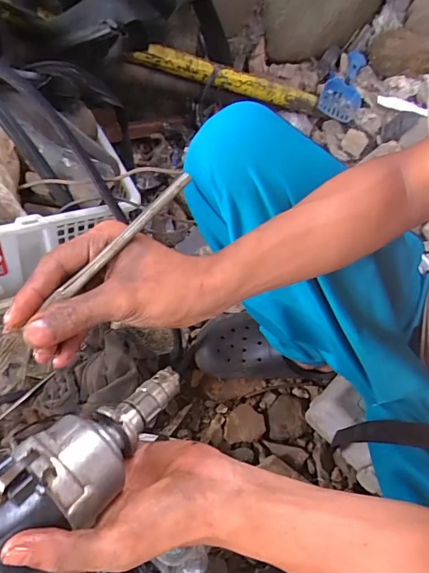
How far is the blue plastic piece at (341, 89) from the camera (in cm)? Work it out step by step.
Edges: (361, 52), (331, 118)
Physical size ≈ 17.9 cm
Size in the image = √((361 - 331)² + (118 - 52)²) = 72 px
Focal length ≈ 410 px
Depth = focal length · physical size / size in the image = 410 · 17.9 / 72 = 101.9 cm
